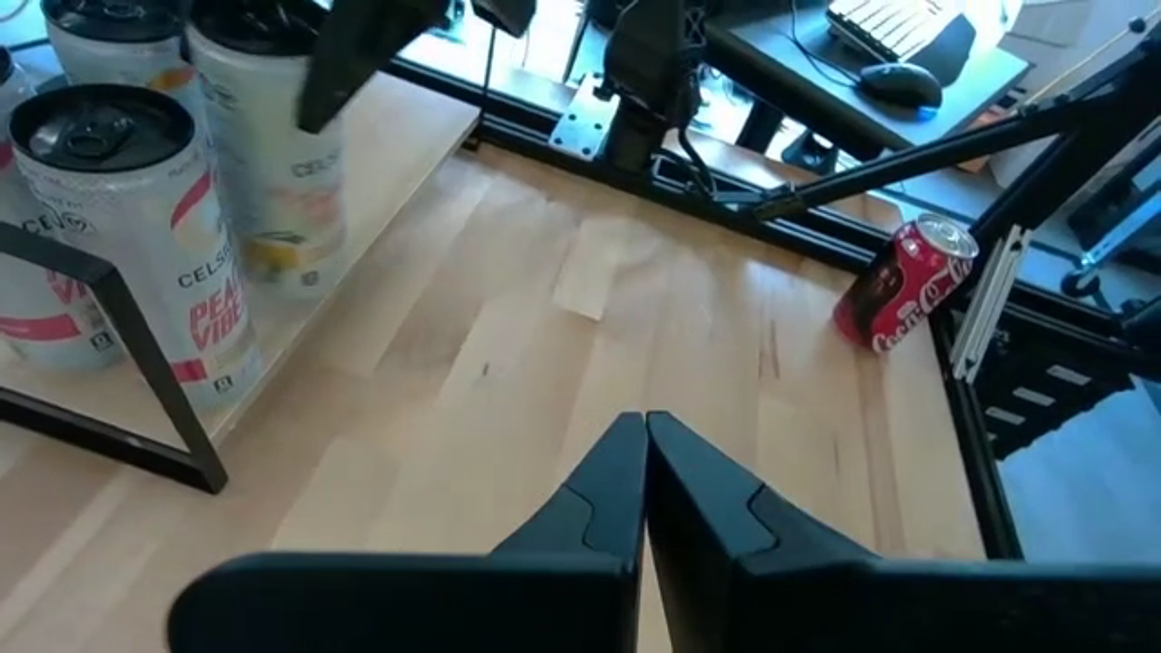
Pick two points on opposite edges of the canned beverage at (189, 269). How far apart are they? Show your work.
Real size: about 15.5 cm
Edge pixels: (68, 88), (258, 373)
Size in pixels = sqrt((258 - 68)^2 + (373 - 88)^2) = 343 px
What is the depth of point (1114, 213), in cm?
259.6
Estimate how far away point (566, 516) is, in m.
0.066
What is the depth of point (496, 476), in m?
0.379
